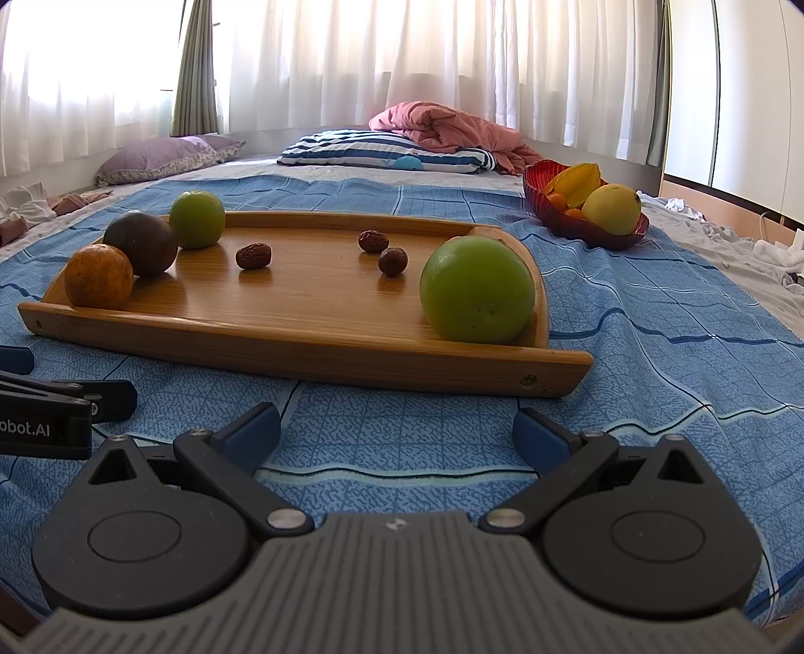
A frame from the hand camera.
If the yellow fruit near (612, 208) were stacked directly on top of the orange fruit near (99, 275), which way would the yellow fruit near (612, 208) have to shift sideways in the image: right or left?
left
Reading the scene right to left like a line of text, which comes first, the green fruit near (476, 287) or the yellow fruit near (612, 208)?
the yellow fruit
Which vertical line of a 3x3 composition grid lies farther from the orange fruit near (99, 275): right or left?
right
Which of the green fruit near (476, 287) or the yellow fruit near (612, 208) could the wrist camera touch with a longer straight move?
the yellow fruit
